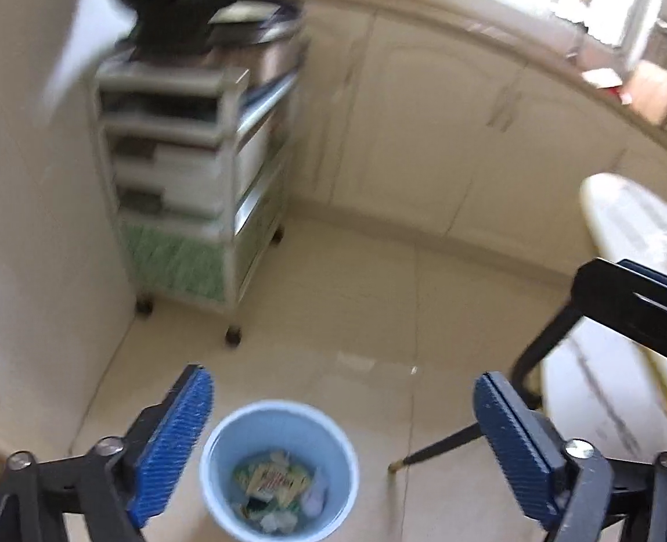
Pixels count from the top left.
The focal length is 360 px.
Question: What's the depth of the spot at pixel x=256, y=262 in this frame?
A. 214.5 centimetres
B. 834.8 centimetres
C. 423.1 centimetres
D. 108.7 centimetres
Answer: D.

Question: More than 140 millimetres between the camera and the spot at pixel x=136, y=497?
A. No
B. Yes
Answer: A.

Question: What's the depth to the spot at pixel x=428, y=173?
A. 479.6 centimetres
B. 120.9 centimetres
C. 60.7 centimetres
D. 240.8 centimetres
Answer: B.

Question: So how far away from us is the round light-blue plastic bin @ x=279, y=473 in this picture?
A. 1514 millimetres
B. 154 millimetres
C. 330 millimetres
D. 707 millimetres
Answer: D.

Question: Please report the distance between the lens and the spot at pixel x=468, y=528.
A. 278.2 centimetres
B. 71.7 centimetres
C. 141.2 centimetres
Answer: B.

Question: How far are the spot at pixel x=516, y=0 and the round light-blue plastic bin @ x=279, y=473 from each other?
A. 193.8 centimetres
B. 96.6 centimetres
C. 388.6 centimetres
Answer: A.

